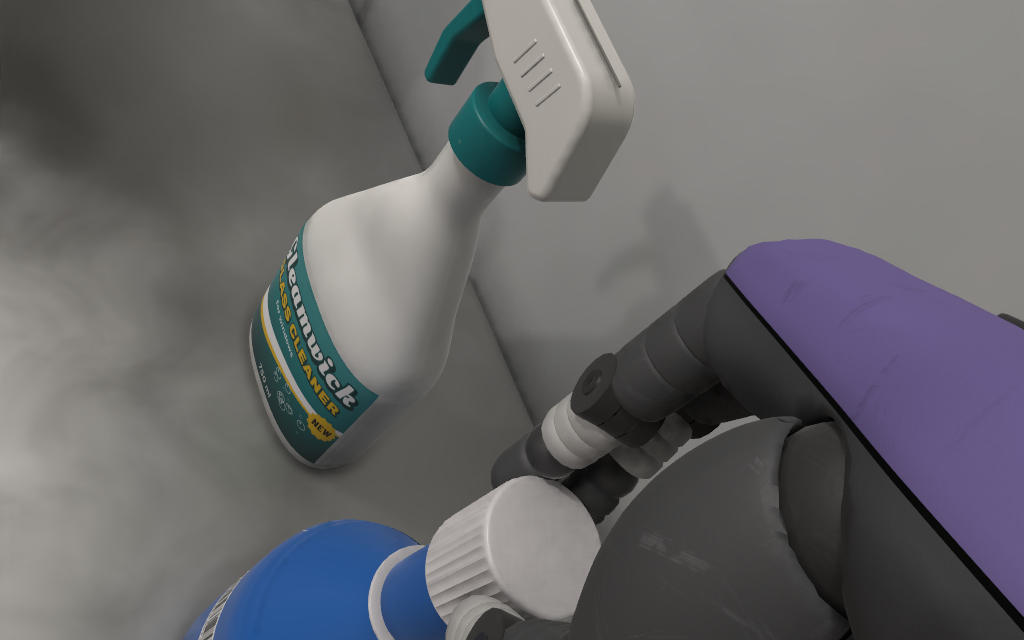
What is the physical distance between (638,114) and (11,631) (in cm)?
37.8

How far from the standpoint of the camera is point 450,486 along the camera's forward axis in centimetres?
42.5

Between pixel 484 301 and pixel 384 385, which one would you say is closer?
pixel 384 385

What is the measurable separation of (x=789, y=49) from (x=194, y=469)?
0.35 metres

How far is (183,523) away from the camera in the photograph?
337 mm

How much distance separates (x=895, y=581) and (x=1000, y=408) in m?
0.02

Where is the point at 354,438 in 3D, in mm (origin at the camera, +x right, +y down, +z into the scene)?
(-78, 59, 349)

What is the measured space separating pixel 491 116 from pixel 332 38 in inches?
15.37

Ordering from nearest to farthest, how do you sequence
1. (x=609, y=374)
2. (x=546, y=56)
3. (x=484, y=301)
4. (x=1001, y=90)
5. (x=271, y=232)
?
(x=609, y=374) → (x=546, y=56) → (x=1001, y=90) → (x=271, y=232) → (x=484, y=301)

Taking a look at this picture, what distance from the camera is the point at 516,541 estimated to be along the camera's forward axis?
0.16 metres

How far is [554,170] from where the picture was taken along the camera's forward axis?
0.22 metres

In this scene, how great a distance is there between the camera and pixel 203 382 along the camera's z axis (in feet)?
1.23

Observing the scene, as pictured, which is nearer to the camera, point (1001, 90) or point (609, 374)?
point (609, 374)

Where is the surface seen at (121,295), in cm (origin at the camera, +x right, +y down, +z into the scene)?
(-20.7, -1.3, 37.4)

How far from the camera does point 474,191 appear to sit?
0.853 ft

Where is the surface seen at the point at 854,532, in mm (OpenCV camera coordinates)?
(33, 20, 67)

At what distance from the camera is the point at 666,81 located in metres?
0.38

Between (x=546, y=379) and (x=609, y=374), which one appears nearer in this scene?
(x=609, y=374)

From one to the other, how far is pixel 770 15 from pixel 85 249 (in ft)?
1.20

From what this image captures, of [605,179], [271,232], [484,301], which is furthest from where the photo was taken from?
[484,301]

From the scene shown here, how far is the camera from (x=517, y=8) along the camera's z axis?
224 mm

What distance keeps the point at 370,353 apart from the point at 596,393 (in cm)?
17.1

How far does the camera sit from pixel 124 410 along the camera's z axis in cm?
34.7
